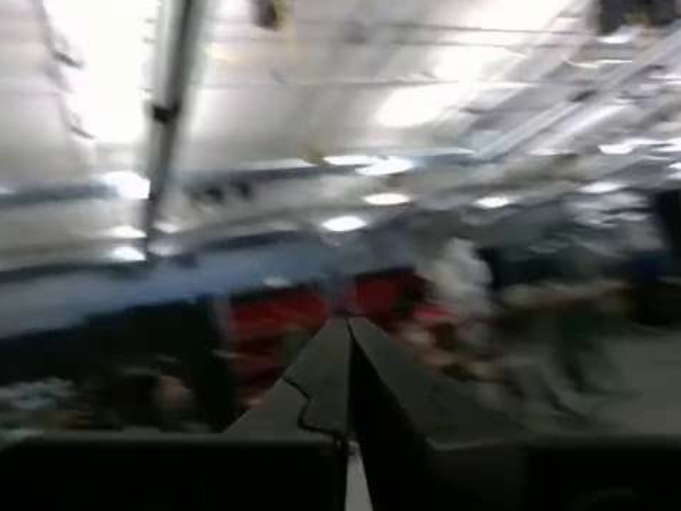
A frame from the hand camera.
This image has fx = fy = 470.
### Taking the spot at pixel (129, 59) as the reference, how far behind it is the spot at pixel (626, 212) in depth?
around 2.63 m

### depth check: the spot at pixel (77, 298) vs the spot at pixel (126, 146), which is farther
the spot at pixel (77, 298)

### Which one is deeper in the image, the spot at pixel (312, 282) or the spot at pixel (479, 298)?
the spot at pixel (312, 282)

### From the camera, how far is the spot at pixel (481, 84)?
around 3.40 m

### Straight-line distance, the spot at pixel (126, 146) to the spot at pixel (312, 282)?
around 1.97 m

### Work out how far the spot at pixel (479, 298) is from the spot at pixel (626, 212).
around 2.38 m

